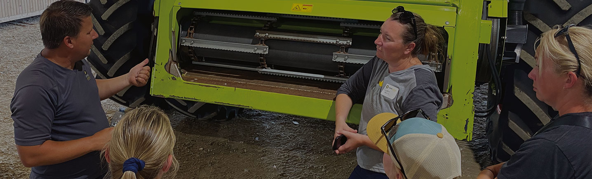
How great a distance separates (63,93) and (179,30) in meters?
1.07

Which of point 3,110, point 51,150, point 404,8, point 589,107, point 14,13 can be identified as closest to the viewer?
point 589,107

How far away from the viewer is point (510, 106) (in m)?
2.84

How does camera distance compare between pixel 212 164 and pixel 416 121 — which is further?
pixel 212 164

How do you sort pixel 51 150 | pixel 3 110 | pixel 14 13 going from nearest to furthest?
pixel 51 150 < pixel 3 110 < pixel 14 13

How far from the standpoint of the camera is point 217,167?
10.3 feet

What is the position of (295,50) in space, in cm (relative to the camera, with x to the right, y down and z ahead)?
(0, -22, 278)

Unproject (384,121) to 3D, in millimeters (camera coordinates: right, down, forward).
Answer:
(319, 116, 1766)

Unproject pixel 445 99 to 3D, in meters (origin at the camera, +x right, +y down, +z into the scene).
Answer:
(0.74, 0.05, 2.42)

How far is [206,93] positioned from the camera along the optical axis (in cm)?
276

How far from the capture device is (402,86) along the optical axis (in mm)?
1964

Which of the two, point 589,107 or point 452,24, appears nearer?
point 589,107

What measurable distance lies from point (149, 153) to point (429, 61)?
151 centimetres

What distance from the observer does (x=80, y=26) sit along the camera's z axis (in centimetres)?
188

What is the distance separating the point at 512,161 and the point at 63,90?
5.25 feet

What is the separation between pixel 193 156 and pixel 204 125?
518mm

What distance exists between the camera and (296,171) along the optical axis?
3129 mm

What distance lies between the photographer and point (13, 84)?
15.3 feet

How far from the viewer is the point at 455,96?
2416 millimetres

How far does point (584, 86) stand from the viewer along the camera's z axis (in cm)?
129

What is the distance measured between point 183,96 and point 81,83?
828 mm

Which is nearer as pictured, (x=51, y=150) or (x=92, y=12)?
(x=51, y=150)

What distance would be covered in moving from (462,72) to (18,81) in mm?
1934
